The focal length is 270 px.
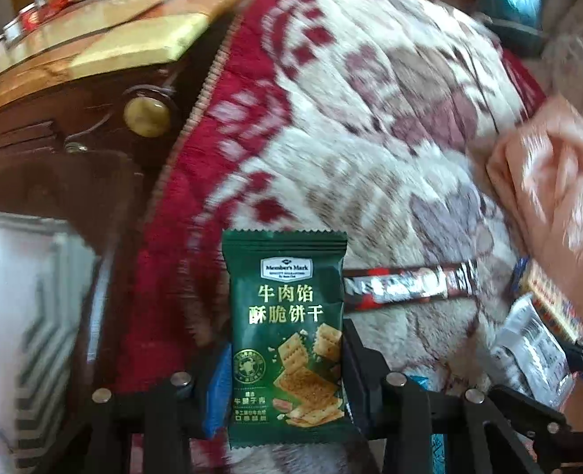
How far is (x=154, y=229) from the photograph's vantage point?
160 mm

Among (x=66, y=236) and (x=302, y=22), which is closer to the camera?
(x=66, y=236)

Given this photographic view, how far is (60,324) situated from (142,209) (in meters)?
0.097

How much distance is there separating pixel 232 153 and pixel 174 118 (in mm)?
243

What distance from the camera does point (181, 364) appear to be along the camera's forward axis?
0.389ft

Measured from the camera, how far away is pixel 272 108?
22.8 cm

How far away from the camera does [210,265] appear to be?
0.143 meters

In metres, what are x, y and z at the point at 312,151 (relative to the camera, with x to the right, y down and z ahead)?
(0.016, -0.062, 0.194)

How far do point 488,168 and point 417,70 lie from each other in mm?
144

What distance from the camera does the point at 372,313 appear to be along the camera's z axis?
13.8 centimetres

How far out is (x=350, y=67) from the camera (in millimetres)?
232

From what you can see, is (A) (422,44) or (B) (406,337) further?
(A) (422,44)

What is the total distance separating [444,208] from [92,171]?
0.267 metres

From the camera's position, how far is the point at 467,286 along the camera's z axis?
0.510ft

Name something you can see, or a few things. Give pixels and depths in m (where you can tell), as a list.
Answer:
- green cracker packet (287, 333): 0.100 m
- dark wooden cabinet (46, 128)
- green-striped white box (2, 306)

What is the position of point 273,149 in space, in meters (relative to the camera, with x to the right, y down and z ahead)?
(-0.013, -0.063, 0.191)

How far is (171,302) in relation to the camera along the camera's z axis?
0.134 meters

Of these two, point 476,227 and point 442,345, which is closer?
point 442,345
